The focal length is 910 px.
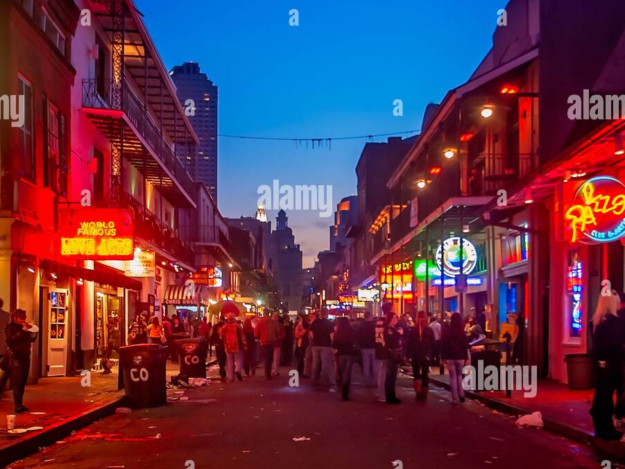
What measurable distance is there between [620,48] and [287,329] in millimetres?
14283

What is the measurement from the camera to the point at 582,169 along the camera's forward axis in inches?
694

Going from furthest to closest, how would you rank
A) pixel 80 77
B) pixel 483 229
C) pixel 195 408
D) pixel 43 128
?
pixel 483 229 → pixel 80 77 → pixel 43 128 → pixel 195 408

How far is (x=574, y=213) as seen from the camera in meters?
16.2

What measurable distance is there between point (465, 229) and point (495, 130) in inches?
227

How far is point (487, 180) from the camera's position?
86.3 ft

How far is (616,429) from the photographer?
36.6 ft

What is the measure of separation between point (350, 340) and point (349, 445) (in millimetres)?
7261

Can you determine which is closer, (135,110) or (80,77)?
(80,77)

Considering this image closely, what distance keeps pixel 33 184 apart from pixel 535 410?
12.0 m

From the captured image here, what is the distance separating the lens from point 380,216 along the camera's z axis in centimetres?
6103

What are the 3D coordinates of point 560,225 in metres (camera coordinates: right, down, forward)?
(5.29, -0.19, 19.53)

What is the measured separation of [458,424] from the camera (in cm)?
1394

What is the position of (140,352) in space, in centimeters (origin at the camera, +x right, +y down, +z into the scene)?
(-315, 217, 1657)

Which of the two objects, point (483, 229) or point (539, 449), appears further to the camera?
point (483, 229)

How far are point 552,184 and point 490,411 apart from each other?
6.10 m

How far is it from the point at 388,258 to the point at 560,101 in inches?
1215

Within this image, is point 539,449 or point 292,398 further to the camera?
point 292,398

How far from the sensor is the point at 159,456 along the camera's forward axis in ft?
34.3

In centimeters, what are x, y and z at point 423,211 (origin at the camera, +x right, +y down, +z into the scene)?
(432, -88, 3549)

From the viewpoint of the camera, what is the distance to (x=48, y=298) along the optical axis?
72.4 feet

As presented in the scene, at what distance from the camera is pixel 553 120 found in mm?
23442

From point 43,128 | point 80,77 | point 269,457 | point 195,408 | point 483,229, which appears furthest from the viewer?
point 483,229
